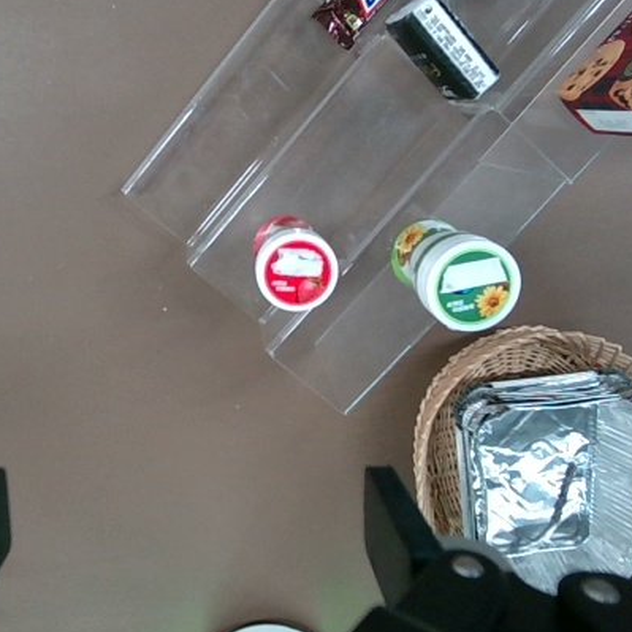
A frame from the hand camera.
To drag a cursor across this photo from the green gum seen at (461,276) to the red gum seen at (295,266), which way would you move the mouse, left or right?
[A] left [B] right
[A] left
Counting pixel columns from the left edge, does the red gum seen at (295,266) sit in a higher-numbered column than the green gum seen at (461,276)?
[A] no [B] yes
[A] no
